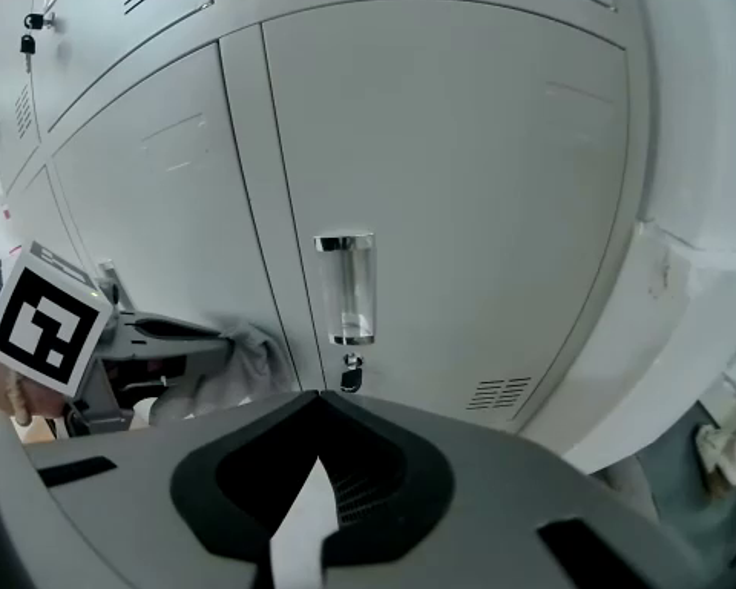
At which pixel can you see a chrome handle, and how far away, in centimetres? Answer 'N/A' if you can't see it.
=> [345, 286], 18.5 cm
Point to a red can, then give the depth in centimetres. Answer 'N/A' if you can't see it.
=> N/A
